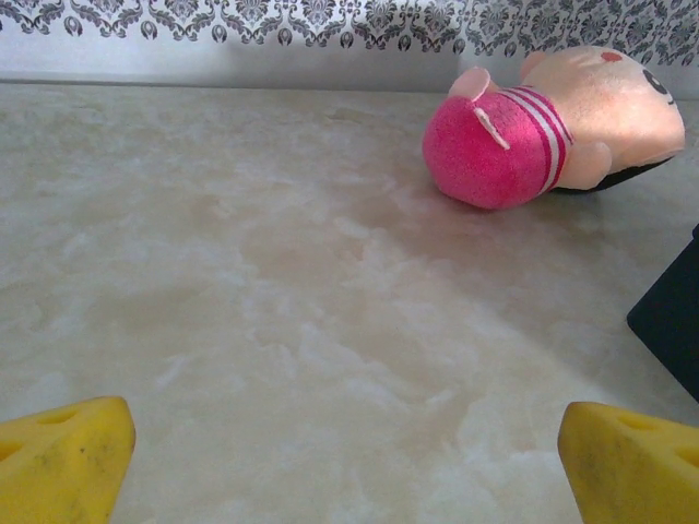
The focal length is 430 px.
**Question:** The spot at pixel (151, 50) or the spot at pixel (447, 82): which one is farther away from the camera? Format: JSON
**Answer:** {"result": "spot at pixel (447, 82)"}

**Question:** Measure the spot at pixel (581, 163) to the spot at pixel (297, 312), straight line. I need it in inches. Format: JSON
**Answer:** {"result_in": 7.5}

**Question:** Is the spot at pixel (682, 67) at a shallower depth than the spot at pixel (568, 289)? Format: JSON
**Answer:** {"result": false}

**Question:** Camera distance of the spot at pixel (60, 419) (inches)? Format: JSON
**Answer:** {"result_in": 3.1}

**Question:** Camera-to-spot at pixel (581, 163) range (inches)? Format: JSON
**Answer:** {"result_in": 10.1}

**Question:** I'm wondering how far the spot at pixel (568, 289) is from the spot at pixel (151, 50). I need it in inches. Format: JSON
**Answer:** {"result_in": 15.4}

